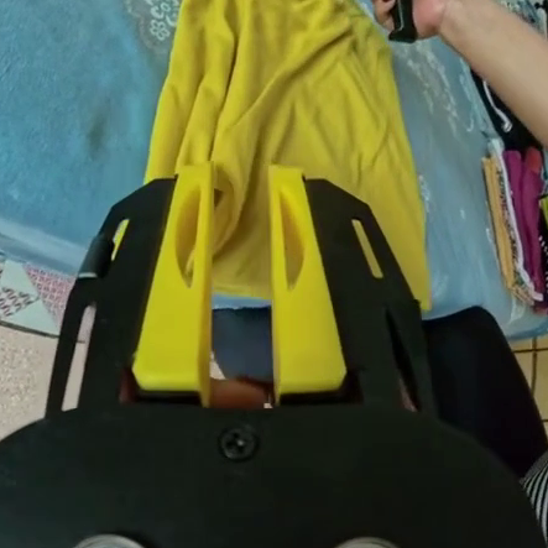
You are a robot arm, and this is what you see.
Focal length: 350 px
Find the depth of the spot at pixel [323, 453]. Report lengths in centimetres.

5.6

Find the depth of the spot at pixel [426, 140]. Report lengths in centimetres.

58.2

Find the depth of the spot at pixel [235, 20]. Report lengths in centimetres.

27.2

